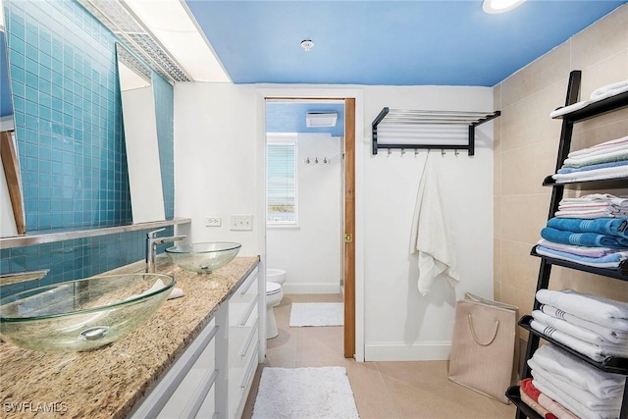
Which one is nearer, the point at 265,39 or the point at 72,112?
the point at 72,112

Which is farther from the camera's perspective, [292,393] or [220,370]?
[292,393]

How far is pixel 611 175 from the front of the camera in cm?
124

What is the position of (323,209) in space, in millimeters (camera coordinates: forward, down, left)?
(4188, 0, -124)

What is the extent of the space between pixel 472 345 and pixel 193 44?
2574mm

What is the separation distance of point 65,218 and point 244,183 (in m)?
1.17

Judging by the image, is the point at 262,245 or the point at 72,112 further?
the point at 262,245

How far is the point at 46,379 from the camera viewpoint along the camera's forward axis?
2.23 ft

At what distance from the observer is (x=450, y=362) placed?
2.17 m

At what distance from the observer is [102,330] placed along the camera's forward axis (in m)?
0.80

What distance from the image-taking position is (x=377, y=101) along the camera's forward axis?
7.79 ft

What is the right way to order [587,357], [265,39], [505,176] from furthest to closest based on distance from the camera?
1. [505,176]
2. [265,39]
3. [587,357]

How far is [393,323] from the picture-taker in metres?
2.40

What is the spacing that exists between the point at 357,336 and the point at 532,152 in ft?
5.64

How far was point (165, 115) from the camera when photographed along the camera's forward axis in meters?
2.16

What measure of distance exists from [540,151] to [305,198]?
2.72 meters

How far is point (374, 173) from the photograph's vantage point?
7.80ft

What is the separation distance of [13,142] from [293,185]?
10.8 ft

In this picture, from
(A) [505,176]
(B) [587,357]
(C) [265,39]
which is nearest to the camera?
(B) [587,357]

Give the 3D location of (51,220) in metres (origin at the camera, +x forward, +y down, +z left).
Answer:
(1.23, 0.04, 1.02)

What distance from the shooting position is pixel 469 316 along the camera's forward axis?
214cm

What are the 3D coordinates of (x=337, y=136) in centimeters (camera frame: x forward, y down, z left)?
(417, -96, -30)

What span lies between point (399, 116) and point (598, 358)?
1646 millimetres
